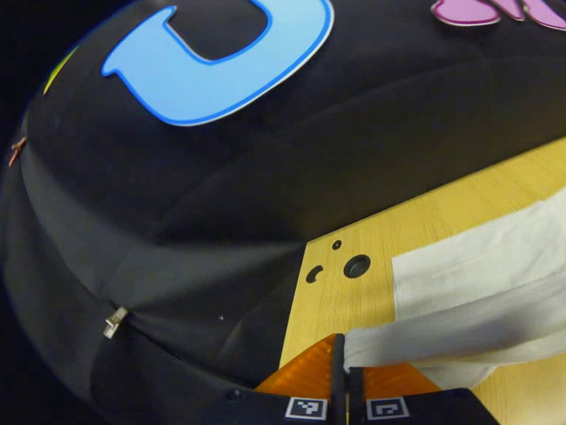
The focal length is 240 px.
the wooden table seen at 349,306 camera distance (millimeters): 334
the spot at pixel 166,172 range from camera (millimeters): 391
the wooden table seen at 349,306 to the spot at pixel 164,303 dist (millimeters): 455
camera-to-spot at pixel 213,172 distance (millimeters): 387
